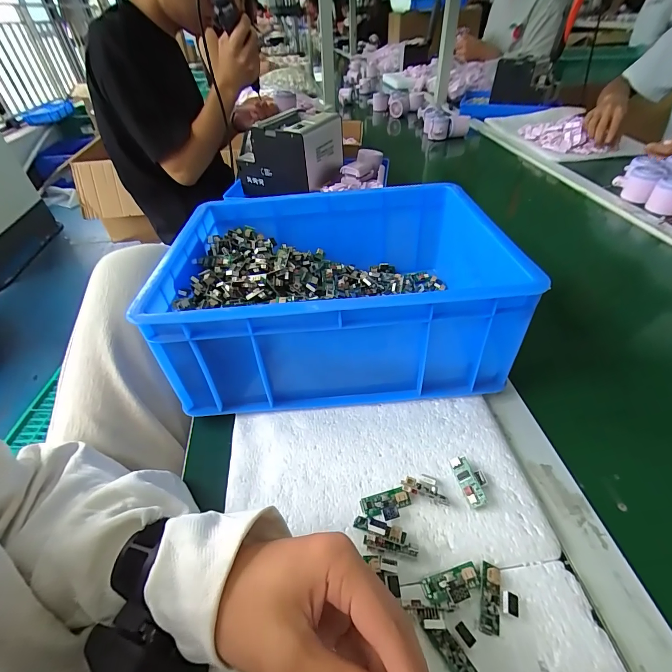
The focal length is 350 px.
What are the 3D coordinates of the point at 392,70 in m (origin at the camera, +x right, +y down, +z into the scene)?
(0.304, -1.422, 1.887)

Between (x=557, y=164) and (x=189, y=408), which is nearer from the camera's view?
(x=189, y=408)

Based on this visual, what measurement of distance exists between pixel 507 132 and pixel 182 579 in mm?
1325

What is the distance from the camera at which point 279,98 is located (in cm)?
91.6

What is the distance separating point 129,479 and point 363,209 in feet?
1.278

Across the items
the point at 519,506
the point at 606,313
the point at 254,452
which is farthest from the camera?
the point at 606,313

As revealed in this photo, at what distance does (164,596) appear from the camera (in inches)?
7.60

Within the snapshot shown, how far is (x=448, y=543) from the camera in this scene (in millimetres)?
264

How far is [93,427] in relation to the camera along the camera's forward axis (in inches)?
13.67

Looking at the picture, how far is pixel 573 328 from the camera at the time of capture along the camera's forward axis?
1.287 meters

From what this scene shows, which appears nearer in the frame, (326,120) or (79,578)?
(79,578)

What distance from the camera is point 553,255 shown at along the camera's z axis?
4.422 feet

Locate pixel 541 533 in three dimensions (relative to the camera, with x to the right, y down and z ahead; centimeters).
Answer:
(15.4, 14.8, 26.4)

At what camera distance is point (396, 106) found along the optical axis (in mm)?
1196

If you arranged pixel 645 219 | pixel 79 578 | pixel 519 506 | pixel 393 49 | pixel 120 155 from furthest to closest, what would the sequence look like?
pixel 393 49
pixel 120 155
pixel 645 219
pixel 519 506
pixel 79 578

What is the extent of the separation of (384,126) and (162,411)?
4.126ft

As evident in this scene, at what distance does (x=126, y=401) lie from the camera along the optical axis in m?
0.352

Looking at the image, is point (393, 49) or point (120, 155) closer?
point (120, 155)

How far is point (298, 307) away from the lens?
272 millimetres

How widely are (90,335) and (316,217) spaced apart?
0.295 m

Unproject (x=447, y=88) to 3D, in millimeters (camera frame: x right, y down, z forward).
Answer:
(415, -925, 1312)

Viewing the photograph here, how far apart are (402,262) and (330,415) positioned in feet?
0.876

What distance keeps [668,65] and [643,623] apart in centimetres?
124.6
